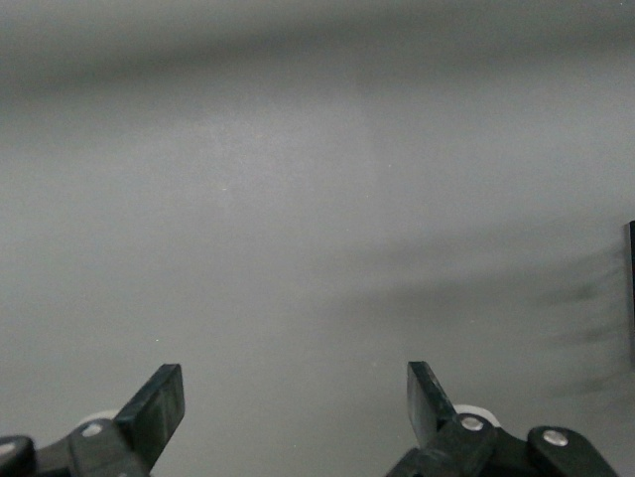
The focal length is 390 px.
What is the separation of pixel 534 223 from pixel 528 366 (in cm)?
21.4

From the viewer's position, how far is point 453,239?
542 millimetres

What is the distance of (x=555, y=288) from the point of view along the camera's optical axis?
1.803ft

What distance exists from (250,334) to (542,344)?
43.1cm

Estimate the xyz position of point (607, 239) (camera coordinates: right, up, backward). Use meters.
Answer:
(0.404, 0.004, -0.536)

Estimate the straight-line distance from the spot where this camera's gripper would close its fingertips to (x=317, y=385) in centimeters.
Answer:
44.6

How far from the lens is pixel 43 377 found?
1.945 ft

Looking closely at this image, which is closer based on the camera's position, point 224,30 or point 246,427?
point 224,30

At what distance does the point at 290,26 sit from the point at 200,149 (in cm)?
20.3

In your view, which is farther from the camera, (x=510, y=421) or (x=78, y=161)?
(x=510, y=421)

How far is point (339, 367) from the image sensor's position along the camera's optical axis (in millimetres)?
577

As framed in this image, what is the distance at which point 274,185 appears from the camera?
0.537 m

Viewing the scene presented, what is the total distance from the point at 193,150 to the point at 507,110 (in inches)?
16.94

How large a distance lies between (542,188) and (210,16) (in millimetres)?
505

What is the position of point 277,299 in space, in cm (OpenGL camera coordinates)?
(-6.3, -8.3, -56.3)

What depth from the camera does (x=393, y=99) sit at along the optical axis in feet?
1.689

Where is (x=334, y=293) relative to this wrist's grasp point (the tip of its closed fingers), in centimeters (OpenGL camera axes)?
(3.1, -1.1, -39.5)

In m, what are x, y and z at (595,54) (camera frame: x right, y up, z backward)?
(0.360, 0.246, -0.499)

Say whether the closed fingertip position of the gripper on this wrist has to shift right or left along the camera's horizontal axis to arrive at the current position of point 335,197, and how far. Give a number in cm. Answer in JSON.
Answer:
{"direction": "right", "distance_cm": 3.2}

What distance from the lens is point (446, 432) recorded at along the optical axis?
102mm

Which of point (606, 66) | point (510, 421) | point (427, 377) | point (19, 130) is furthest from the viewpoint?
point (510, 421)

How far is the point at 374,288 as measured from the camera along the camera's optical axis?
556mm

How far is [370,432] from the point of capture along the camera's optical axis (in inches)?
23.31

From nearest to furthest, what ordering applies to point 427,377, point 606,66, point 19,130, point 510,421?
1. point 427,377
2. point 606,66
3. point 19,130
4. point 510,421

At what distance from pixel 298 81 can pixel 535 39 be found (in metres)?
0.315

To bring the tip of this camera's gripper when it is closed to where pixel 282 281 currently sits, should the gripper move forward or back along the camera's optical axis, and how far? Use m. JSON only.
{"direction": "forward", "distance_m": 0.394}

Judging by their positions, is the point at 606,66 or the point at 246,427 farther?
the point at 246,427
